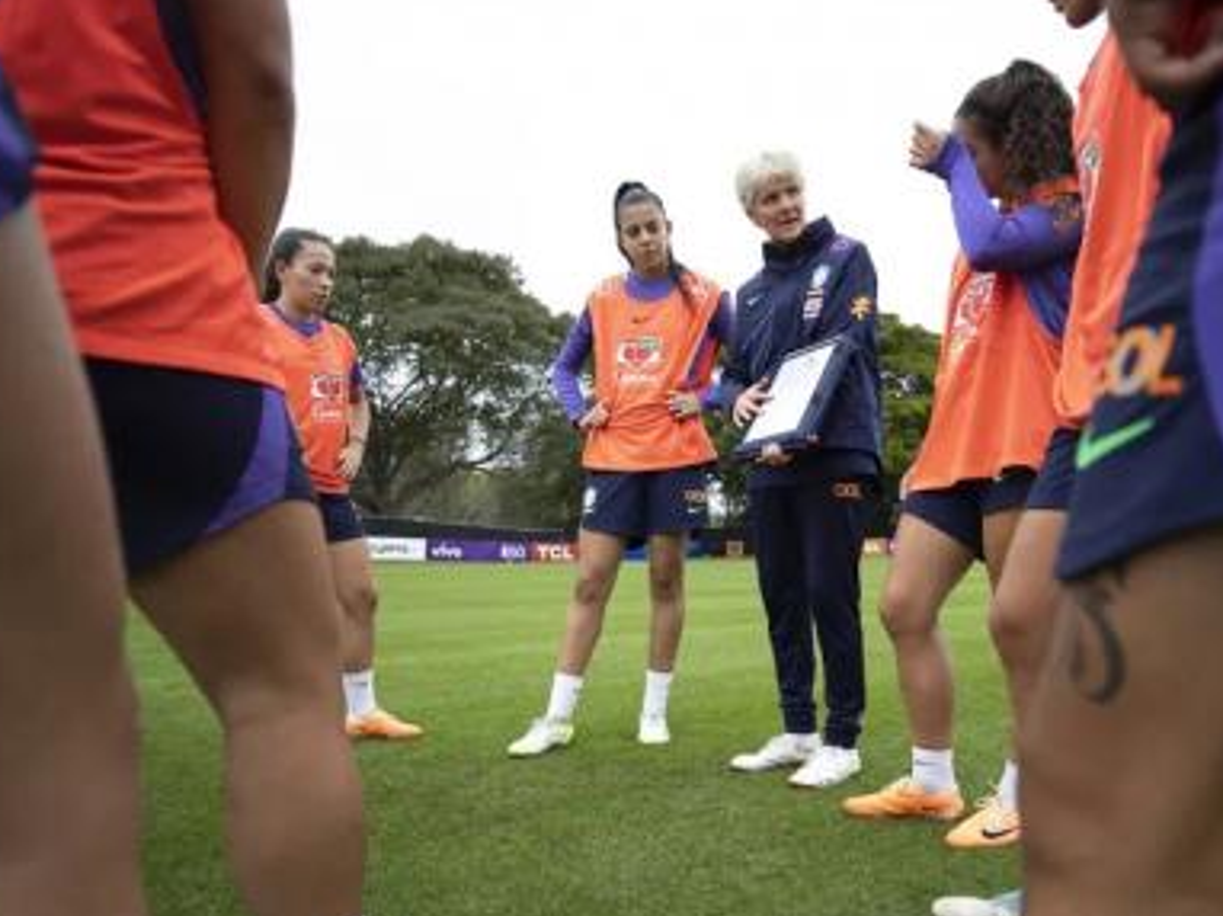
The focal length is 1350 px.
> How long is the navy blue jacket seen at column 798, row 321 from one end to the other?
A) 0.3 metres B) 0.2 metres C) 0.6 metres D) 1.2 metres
C
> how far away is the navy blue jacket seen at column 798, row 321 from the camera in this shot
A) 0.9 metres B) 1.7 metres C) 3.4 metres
C
